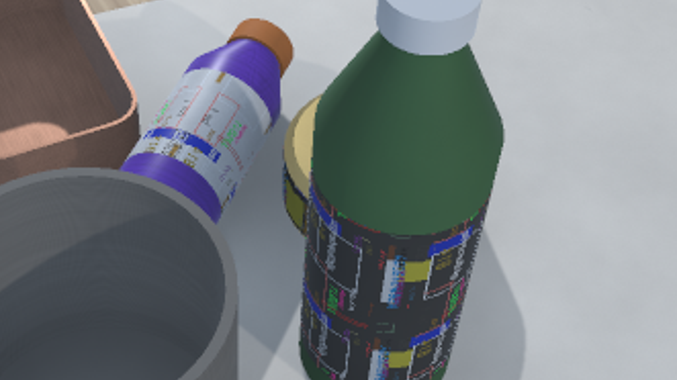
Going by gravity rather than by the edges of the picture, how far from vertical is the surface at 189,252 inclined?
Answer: 0 deg
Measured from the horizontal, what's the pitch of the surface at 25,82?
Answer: 0 deg
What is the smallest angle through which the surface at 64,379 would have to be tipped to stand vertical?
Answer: 90 deg
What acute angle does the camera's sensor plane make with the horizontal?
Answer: 41 deg
